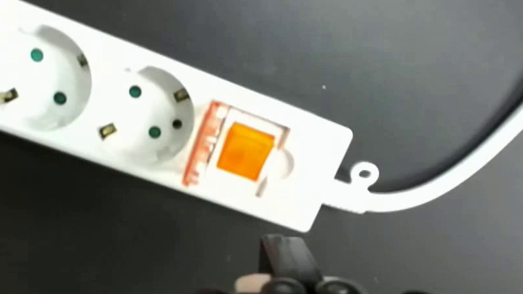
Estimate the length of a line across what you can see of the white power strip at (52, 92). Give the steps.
Actual size ~ 5.1 cm
Endpoints: (36, 142), (77, 22)
Size in pixels = sqrt((77 - 36)**2 + (142 - 22)**2) = 127 px
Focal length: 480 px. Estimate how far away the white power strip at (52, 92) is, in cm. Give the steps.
Distance from the camera = focal length * actual size / size in pixels = 480 * 5.1 / 127 = 19.3 cm
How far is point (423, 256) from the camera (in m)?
0.270
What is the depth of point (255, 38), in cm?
22.4
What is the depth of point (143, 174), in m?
0.206
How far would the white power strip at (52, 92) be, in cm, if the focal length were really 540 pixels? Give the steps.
Distance from the camera = focal length * actual size / size in pixels = 540 * 5.1 / 127 = 21.7 cm
